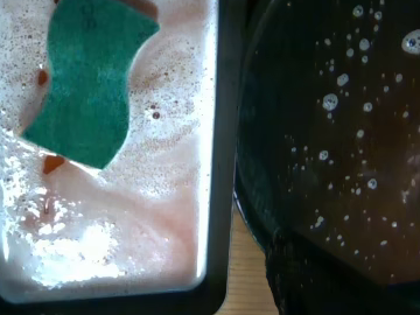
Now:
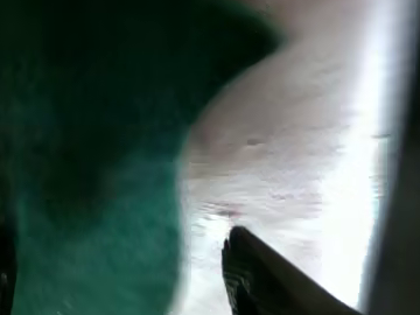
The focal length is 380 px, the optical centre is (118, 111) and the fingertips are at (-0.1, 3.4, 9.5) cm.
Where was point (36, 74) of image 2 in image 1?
[79, 35]
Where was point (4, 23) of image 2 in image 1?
[68, 19]
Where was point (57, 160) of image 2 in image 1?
[83, 66]
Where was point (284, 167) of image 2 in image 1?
[178, 87]
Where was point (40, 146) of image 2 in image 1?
[77, 61]
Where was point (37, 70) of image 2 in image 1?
[79, 34]
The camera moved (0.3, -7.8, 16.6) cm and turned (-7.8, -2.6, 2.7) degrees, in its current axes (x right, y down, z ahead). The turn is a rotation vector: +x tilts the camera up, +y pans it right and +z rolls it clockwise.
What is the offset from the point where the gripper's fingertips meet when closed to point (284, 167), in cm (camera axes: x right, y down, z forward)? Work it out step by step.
Same point in image 1: (178, 87)
Lens distortion: small
Corrected for the turn = (178, 87) rotated by (7.8, 2.6, -2.7) degrees = (195, 31)
Shift in y = 31 - 167 = -136 px
Pixels from centre = 31 - 111 = -80 px
Depth = (focal length * move down - pixels from centre * move ahead) / shift = (380 * (-7.8) - (-80) * 16.6) / (-136) = (-2964 - (-1328)) / (-136) = -1636 / (-136) = 12.0 cm
Right of the camera = (x - centre x) * depth / focal length = (284 - 118) * 12.0 / 380 = 5.2 cm
Down from the camera = (y - centre y) * depth / focal length = (167 - 111) * 12.0 / 380 = 1.8 cm
From the fingertips = (right, down, depth) - fingertips = (5.2, 1.8, 12.0) - (-0.1, 3.4, 9.5) = (5.3, -1.6, 2.5) cm
Would the fingertips close on that exact spot? no
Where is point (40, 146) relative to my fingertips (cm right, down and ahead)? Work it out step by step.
Same point in image 1: (77, 61)
Lens distortion: small
Corrected for the turn = (77, 61) rotated by (7.8, 2.6, -2.7) degrees = (90, 9)
Shift in y = 9 - 146 = -137 px
Pixels from centre = 9 - 111 = -102 px
Depth = (focal length * move down - pixels from centre * move ahead) / shift = (380 * (-7.8) - (-102) * 16.6) / (-137) = (-2964 - (-1693.2)) / (-137) = -1270.8 / (-137) = 9.3 cm
Right of the camera = (x - centre x) * depth / focal length = (40 - 118) * 9.3 / 380 = -1.9 cm
Down from the camera = (y - centre y) * depth / focal length = (146 - 111) * 9.3 / 380 = 0.9 cm
From the fingertips = (right, down, depth) - fingertips = (-1.9, 0.9, 9.3) - (-0.1, 3.4, 9.5) = (-1.8, -2.5, -0.2) cm
Would the fingertips close on that exact spot? no
